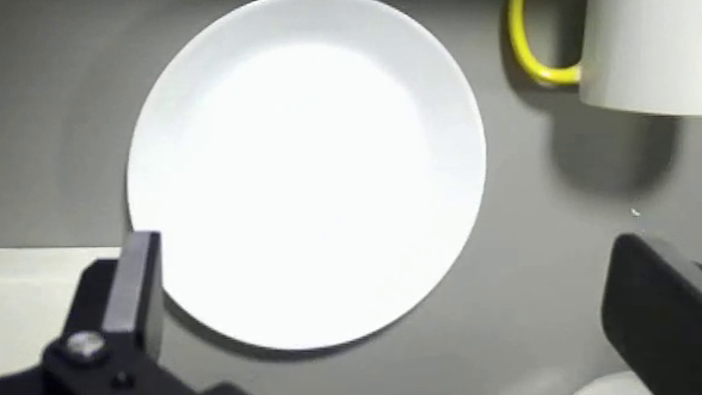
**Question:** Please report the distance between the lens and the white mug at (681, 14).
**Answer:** ~40.5 centimetres

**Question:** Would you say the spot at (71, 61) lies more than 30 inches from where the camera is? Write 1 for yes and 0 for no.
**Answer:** 0

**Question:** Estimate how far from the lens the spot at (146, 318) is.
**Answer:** ~12.5 centimetres

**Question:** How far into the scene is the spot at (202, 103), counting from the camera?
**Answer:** ~40.9 centimetres

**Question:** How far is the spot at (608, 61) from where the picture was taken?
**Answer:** ~42.6 centimetres

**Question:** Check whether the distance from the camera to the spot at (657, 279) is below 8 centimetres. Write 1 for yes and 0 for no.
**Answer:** 0

